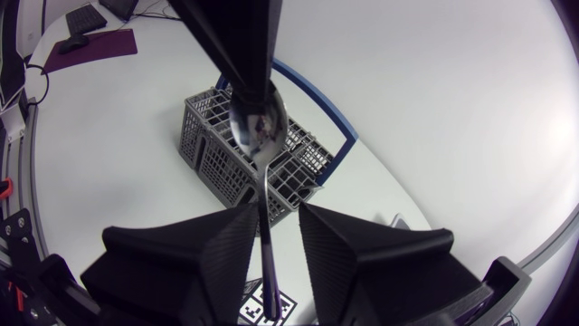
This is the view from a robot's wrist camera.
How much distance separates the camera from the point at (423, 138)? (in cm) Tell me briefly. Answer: In this image, the depth of the point at (423, 138) is roughly 57.6 cm.
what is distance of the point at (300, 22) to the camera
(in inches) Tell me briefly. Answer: The point at (300, 22) sits 28.0 in from the camera.
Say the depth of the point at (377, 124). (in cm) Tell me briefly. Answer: The point at (377, 124) has a depth from the camera of 67.3 cm.
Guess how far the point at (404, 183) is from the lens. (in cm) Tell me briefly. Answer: The camera is separated from the point at (404, 183) by 66.4 cm.
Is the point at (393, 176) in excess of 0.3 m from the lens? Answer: Yes.
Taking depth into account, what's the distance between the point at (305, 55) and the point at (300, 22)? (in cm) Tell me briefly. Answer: The point at (300, 22) lies at a distance from the point at (305, 55) of about 14.7 cm.
